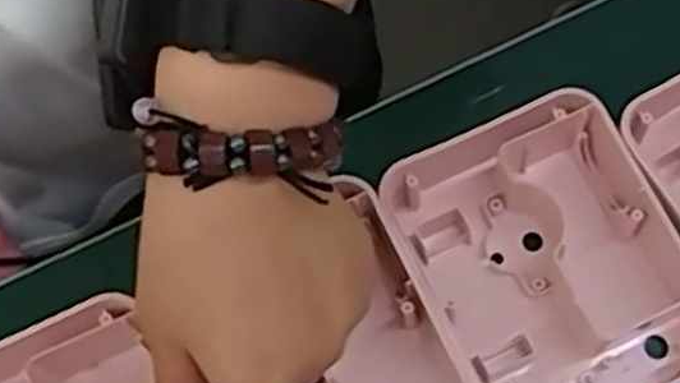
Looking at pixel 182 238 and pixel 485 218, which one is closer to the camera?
pixel 182 238

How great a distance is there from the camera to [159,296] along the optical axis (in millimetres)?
308

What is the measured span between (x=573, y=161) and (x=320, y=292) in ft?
0.497

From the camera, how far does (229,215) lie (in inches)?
11.29

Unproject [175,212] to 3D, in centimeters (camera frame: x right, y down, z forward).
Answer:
(-4.9, 0.7, 29.2)

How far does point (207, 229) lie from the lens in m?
0.288

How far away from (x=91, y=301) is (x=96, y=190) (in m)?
0.121

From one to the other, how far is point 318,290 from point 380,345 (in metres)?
0.090

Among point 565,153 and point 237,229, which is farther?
point 565,153

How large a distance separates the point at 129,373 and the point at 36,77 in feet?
0.397

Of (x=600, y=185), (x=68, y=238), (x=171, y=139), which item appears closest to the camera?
(x=171, y=139)

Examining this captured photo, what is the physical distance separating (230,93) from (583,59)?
219 mm

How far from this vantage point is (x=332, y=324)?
301 millimetres

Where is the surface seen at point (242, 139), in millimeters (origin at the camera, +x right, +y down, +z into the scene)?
(-28, -15, 279)

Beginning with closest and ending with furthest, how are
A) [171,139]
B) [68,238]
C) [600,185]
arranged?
1. [171,139]
2. [600,185]
3. [68,238]

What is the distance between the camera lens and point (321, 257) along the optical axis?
30.3 cm

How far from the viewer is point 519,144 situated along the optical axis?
0.381 m

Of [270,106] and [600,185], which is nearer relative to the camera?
[270,106]

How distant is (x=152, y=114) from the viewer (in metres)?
0.291

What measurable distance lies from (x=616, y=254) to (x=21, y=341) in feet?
0.784

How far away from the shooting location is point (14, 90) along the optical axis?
0.373m

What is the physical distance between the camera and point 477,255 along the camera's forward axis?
38.7cm

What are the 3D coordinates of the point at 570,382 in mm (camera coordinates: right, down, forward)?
(93, 78, 363)
